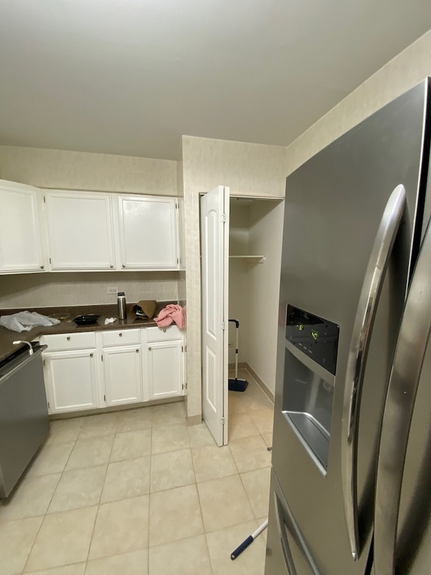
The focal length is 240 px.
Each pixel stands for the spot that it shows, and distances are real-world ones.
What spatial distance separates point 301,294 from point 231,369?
9.25 feet

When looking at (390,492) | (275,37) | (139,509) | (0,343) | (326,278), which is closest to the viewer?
(390,492)

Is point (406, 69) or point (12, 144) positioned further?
point (12, 144)

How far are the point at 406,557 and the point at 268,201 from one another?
8.08ft

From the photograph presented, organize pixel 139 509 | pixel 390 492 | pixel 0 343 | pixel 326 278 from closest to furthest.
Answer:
pixel 390 492 → pixel 326 278 → pixel 139 509 → pixel 0 343

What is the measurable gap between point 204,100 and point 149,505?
2.58 meters

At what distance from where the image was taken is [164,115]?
1665 mm

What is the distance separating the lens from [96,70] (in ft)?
4.16

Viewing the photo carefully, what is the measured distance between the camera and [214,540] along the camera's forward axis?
131 cm

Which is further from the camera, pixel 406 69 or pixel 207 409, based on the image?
pixel 207 409

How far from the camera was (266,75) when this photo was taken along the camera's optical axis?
4.26 feet

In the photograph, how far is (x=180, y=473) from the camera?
1716mm

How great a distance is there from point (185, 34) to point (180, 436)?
2.64 meters

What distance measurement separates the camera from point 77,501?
1531mm

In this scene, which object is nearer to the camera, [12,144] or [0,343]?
[0,343]

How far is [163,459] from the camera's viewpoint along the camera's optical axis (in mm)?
1839

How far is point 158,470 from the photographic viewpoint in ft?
5.71

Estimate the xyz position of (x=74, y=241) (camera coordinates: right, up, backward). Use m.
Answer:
(-1.36, 0.44, -2.29)

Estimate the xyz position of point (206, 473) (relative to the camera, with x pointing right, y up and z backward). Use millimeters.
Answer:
(-65, -1337, -1712)

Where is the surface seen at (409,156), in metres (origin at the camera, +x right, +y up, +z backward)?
(0.33, 0.22, -0.41)

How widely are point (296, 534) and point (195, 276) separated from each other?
1.64m

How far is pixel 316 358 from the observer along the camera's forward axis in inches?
26.2

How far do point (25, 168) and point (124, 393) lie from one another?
2279mm
